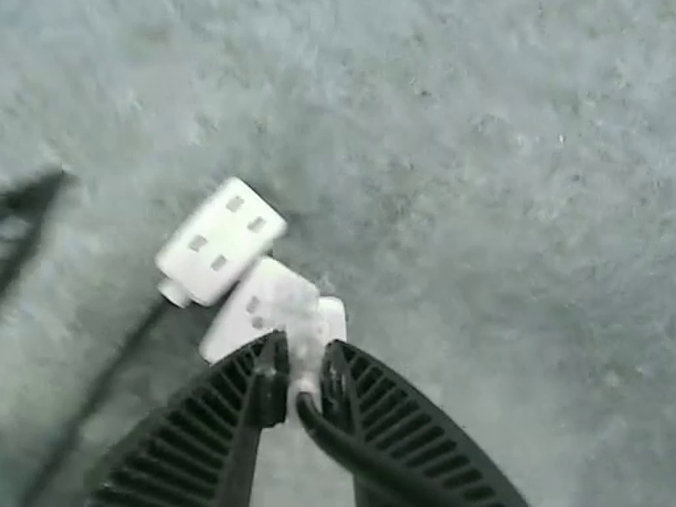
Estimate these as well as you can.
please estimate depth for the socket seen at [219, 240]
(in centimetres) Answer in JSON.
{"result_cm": 24.5}
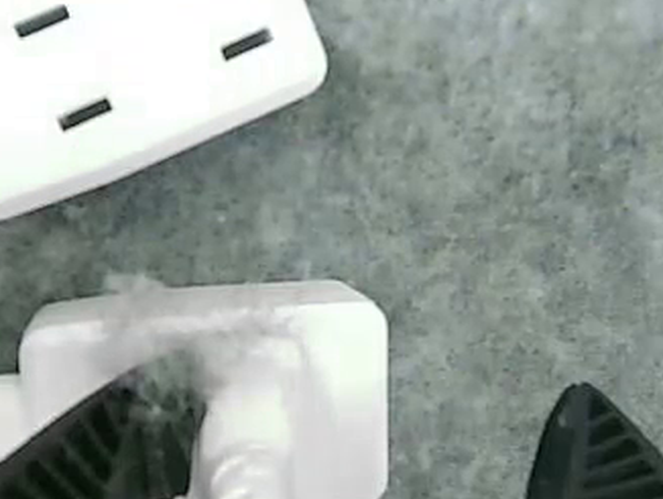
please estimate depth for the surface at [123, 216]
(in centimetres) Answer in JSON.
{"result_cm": 13.3}
